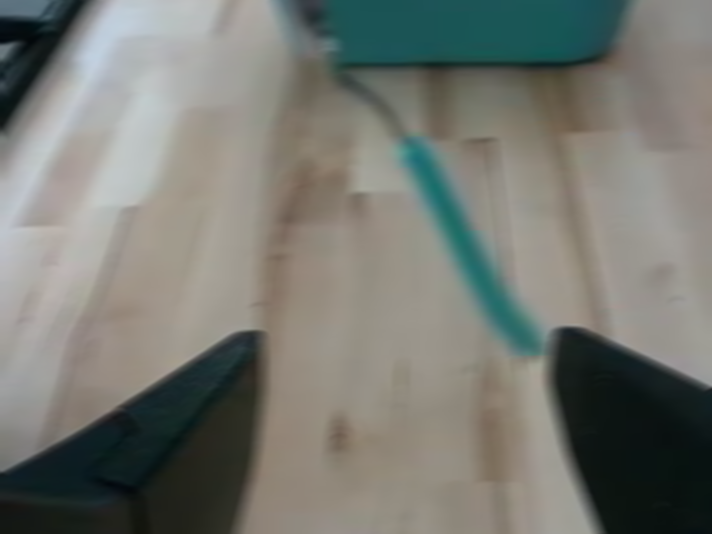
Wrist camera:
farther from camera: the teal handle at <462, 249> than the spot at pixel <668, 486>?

yes

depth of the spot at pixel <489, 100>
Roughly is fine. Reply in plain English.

It's roughly 42 cm from the lens.

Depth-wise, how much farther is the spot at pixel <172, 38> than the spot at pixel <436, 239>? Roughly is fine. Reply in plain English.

It's 18 cm farther away.

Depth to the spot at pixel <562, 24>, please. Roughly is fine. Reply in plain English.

I'd estimate 40 cm.

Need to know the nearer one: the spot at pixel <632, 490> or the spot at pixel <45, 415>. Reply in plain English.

The spot at pixel <632, 490> is nearer.

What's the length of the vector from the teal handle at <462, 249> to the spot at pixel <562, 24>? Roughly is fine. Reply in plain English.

18 cm or so.

